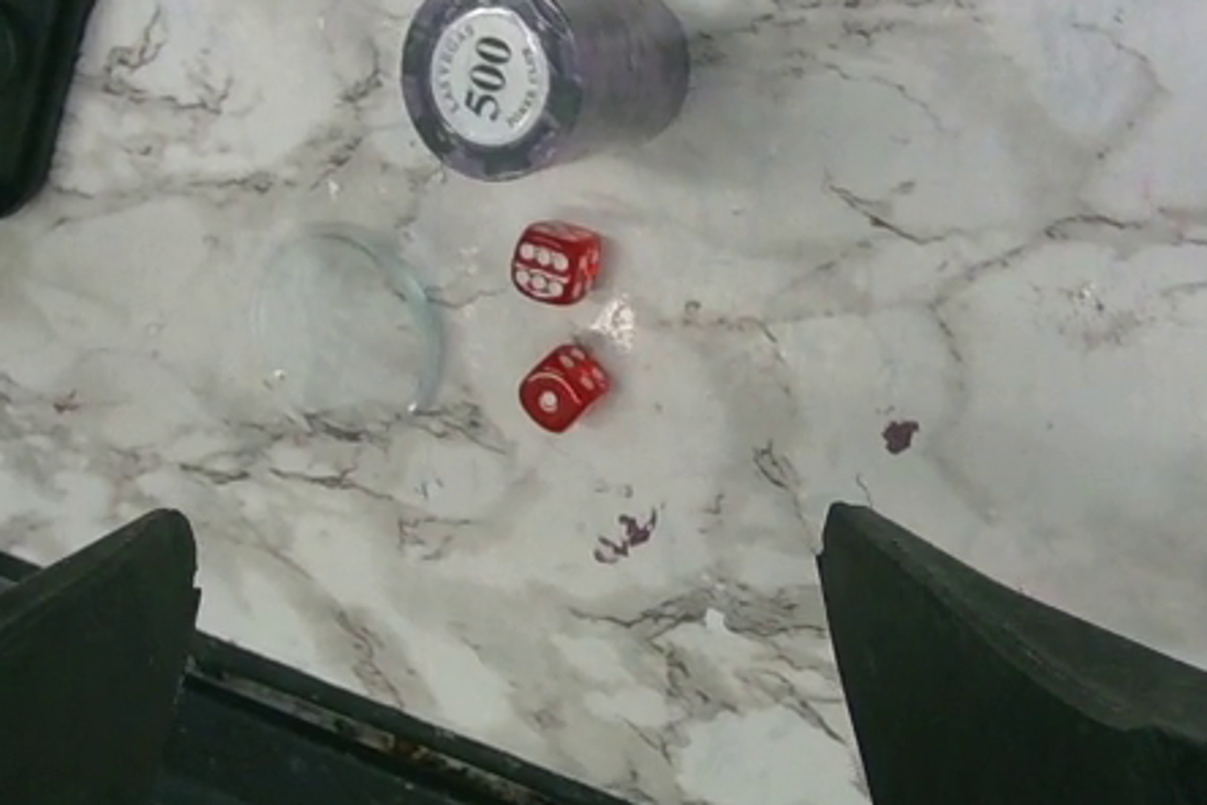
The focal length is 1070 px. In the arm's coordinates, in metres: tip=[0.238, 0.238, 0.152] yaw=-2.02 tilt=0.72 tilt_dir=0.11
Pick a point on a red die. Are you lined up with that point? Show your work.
Red die: pixel (569, 382)
Where the gripper would land if lowered straight down: (763, 334)
Gap right in the picture: about -0.046 m
Gap up in the picture: about -0.012 m
Picture right, in the arm's axes = (cos(yaw), sin(yaw)) = (cos(-2.02), sin(-2.02)) = (-0.434, -0.901)
Picture up, in the arm's axes = (-sin(yaw), cos(yaw)) = (0.901, -0.434)
Move = gap right * picture right + gap up * picture up = -0.046 * (-0.434, -0.901) + (-0.012) * (0.901, -0.434) = (0.009, 0.047) m
New position = tip + move = (0.238, 0.238) + (0.009, 0.047) = (0.247, 0.285) m
Length of the move = sqrt(0.009^2 + 0.047^2) = 0.048 m
Lined up (within 0.02 m)? 0.048 >= 0.02, so no
